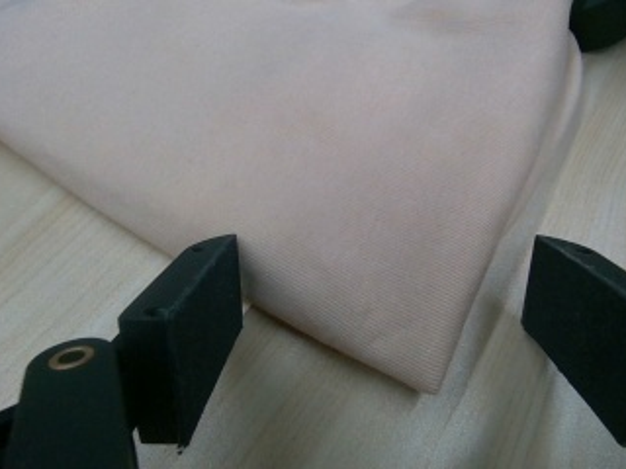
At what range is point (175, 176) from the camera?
126mm

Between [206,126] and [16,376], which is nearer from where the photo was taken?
[16,376]

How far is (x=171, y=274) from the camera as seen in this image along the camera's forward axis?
0.076m

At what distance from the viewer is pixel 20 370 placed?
0.346ft

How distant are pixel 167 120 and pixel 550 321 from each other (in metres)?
0.121

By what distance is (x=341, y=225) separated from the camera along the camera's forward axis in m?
0.097

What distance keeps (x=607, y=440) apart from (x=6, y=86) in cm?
20.6

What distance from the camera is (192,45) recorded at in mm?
154

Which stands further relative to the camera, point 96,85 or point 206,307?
point 96,85

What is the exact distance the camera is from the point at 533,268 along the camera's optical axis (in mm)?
87

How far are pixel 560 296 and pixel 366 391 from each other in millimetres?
47

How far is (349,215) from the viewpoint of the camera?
9.8 cm

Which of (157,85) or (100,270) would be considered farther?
(157,85)

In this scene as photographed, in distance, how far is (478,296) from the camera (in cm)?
9.7

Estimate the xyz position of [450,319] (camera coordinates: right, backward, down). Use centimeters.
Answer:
(3.1, -9.2, 1.9)

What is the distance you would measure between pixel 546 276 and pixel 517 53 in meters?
0.082

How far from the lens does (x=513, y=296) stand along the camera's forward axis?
0.103m

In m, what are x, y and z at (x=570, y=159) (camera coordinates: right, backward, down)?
(0.080, -0.125, -0.023)

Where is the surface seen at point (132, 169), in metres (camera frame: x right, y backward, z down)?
(-0.053, -0.129, -0.019)

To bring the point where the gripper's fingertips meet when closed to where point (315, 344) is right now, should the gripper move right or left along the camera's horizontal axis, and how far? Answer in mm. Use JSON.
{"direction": "left", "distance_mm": 18}

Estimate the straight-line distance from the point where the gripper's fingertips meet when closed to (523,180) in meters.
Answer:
0.046

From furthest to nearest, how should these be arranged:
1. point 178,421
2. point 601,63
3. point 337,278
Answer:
point 601,63 → point 337,278 → point 178,421

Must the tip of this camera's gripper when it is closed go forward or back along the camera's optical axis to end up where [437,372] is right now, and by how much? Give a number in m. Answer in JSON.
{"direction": "back", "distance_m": 0.019}

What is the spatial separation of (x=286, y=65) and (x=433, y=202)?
0.249ft

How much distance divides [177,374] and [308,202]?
5.0 cm

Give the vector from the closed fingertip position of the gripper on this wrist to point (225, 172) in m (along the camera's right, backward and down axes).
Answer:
(-0.042, -0.004, -0.024)

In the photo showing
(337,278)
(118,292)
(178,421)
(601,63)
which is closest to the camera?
(178,421)
